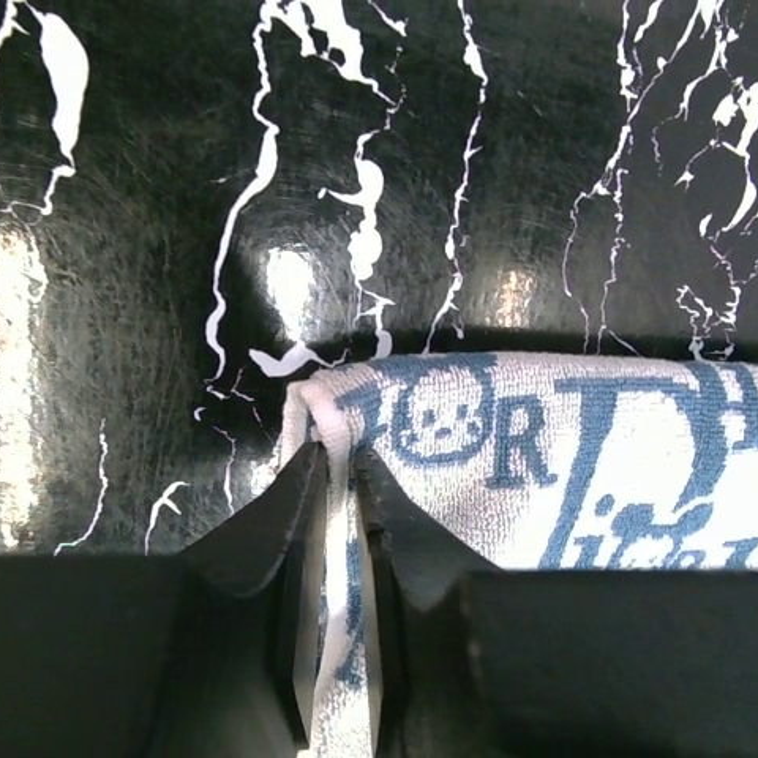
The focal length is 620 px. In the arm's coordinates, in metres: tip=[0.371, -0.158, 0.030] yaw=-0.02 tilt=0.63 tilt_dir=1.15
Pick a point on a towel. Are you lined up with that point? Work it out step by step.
Towel: pixel (599, 457)
Going straight down, the gripper lands at: (340, 464)
Gap right in the image ≈ 0.067 m
Gap up in the image ≈ -0.002 m
Image right, in the arm's axes = (cos(yaw), sin(yaw)) = (cos(-0.02), sin(-0.02)) = (1.000, -0.020)
Image up, in the arm's axes = (-sin(yaw), cos(yaw)) = (0.020, 1.000)
Move = gap right × image right + gap up × image up = 0.067 × (1.000, -0.020) + (-0.002) × (0.020, 1.000) = (0.067, -0.003) m
New position = tip + move = (0.371, -0.158) + (0.067, -0.003) = (0.438, -0.161) m
Distance to move = √(0.067² + (-0.003)²) = 0.067 m
Lined up (within 0.02 m)? 0.067 ≥ 0.02, so no
